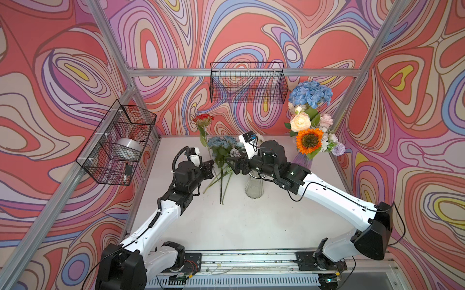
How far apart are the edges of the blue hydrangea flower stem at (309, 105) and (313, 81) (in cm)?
12.2
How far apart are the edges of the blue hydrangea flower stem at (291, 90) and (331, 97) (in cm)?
17.0
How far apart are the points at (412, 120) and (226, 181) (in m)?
0.84
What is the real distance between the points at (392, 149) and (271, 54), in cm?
69.8
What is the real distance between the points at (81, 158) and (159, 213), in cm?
38.2
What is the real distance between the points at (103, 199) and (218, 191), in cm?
52.1
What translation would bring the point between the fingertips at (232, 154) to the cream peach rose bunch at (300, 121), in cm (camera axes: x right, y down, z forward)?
27.9, -13.8, 1.8
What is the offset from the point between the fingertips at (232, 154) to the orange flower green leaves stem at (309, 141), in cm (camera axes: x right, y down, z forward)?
29.6, -5.0, -2.7
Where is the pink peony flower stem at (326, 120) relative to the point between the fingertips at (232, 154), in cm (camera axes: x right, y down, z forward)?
45.4, -16.2, 14.9
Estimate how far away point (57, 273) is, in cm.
55.0
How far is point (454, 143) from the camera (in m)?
0.54
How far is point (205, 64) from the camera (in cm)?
92.2
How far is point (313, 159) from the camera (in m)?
0.98
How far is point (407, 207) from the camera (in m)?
0.69
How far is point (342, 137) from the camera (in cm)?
112.4
